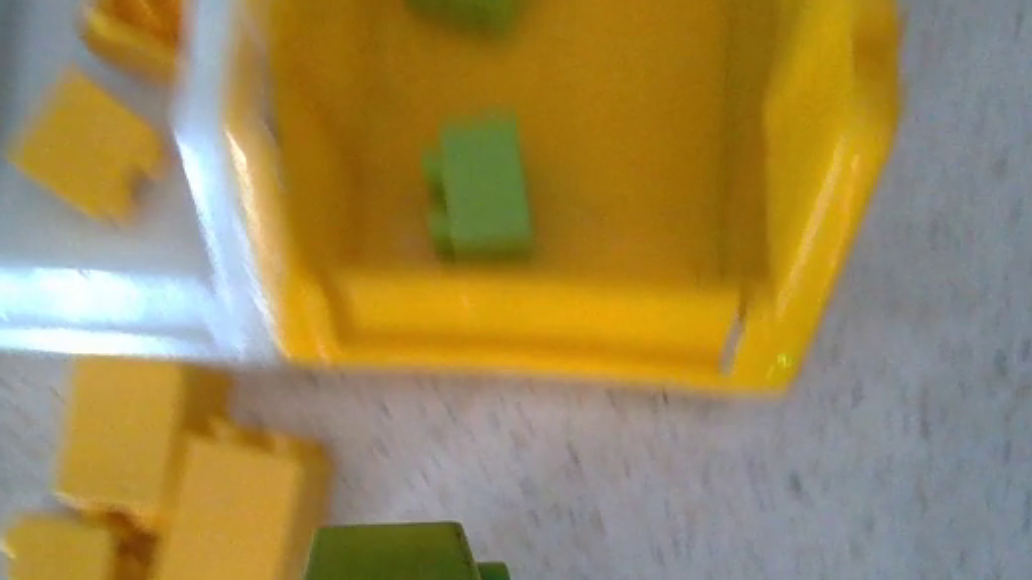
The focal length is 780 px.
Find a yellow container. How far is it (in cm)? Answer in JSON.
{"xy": [693, 64], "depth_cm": 21.4}
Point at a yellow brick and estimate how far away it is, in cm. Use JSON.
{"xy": [249, 511], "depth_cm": 18.9}
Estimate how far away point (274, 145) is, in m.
0.157
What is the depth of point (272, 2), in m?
0.157
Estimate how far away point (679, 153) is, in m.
0.212
